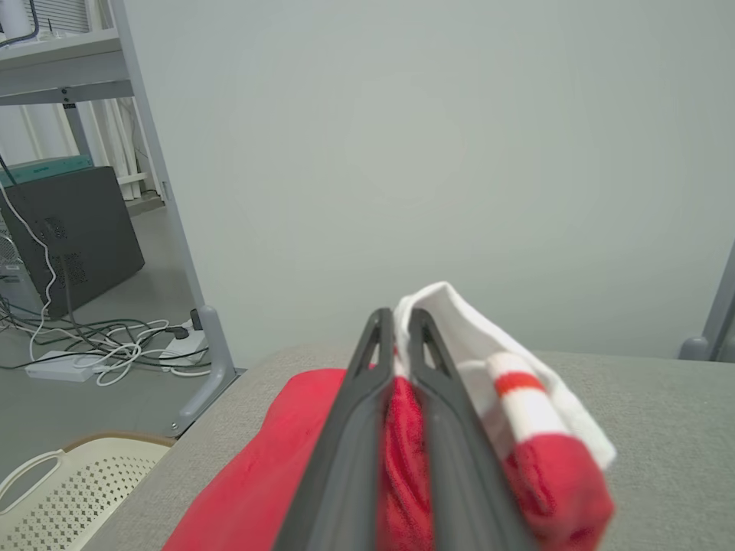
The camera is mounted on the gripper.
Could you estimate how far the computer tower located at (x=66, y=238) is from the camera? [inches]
55.2 inches.

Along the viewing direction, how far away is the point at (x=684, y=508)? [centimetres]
20.1 centimetres.

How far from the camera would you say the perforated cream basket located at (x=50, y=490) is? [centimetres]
60.8 centimetres.

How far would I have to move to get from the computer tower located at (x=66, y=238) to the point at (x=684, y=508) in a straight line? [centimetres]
175.4 centimetres.

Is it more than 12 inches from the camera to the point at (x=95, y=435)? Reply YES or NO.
YES.

